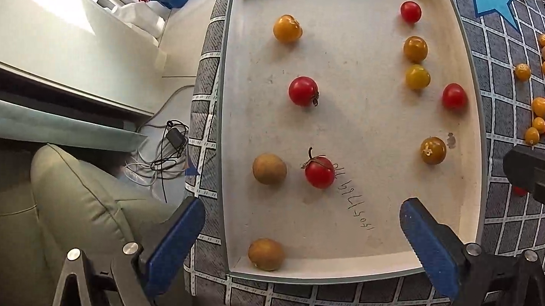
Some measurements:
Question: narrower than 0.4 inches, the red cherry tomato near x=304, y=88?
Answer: no

